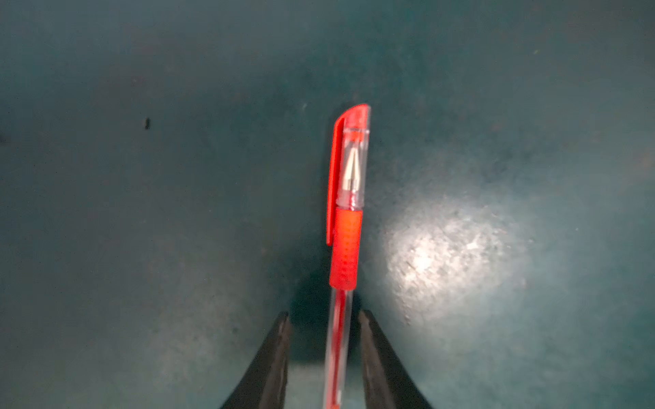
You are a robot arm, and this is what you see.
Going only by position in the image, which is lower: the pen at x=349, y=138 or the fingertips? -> the fingertips
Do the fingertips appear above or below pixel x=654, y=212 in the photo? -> below
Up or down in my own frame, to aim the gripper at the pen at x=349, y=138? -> up
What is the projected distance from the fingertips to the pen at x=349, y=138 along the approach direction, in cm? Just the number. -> 2.4
